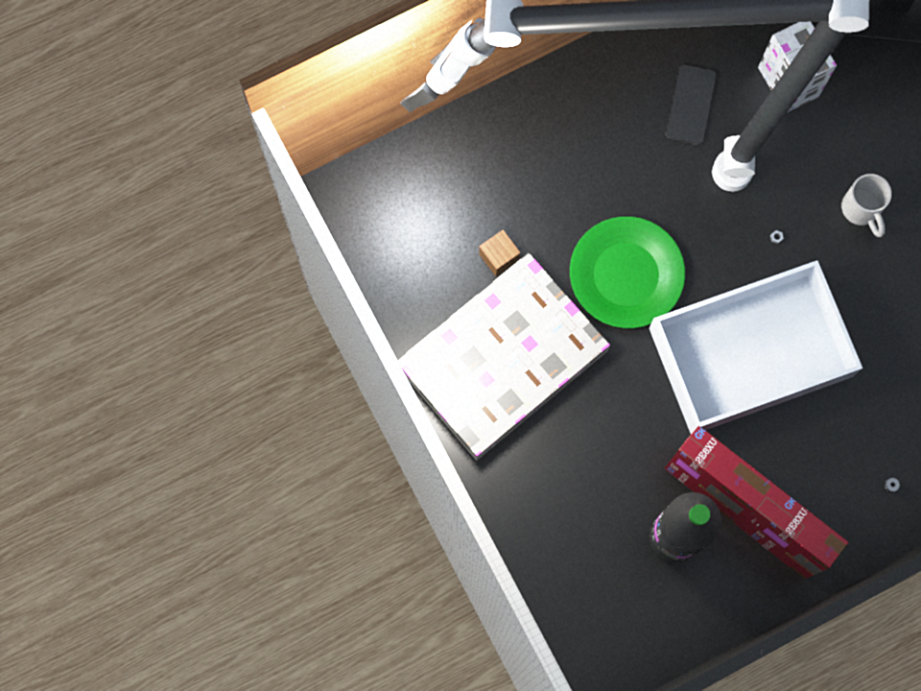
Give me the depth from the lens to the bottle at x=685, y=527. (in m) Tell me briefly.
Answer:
Somewhere near 2.74 meters.
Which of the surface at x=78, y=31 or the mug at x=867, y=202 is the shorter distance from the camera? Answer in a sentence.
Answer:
I'd say the mug at x=867, y=202.
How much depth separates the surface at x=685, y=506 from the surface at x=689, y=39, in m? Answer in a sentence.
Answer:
The surface at x=689, y=39 is 0.45 meters farther back.
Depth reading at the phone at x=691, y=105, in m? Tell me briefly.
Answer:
Somewhere near 3.16 meters.
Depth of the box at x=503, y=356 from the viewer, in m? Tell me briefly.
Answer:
About 3.02 meters from the camera.
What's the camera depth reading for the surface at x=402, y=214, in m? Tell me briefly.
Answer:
About 3.13 meters.
